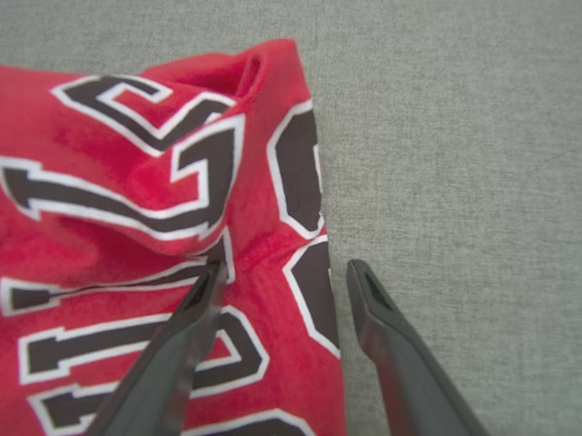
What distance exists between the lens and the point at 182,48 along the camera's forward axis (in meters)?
0.12

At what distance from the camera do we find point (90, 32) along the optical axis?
0.406 ft

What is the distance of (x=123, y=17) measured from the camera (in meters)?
0.13

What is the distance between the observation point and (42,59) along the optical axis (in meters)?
0.12

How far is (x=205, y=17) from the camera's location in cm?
12.5

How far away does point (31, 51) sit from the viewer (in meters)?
0.12
